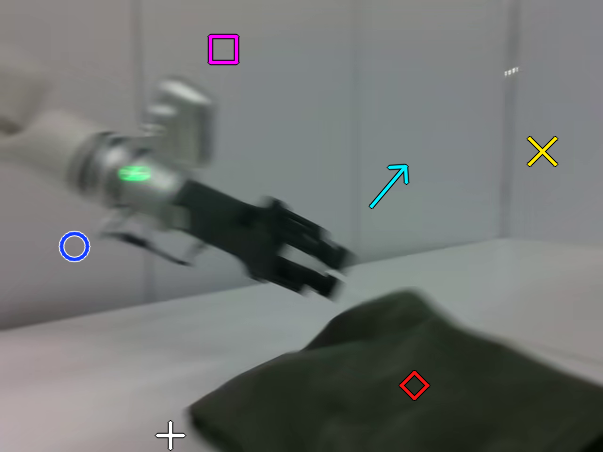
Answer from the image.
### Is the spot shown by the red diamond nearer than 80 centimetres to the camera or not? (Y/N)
Y

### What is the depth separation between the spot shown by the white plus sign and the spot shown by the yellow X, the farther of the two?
approx. 79.3 centimetres

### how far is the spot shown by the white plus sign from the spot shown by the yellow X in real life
approx. 103.9 centimetres

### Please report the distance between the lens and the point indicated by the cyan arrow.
approx. 114.5 centimetres

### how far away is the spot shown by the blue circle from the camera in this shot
approx. 81.6 centimetres

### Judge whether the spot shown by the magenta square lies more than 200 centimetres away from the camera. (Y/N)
N

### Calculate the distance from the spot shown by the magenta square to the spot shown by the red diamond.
approx. 63.5 centimetres

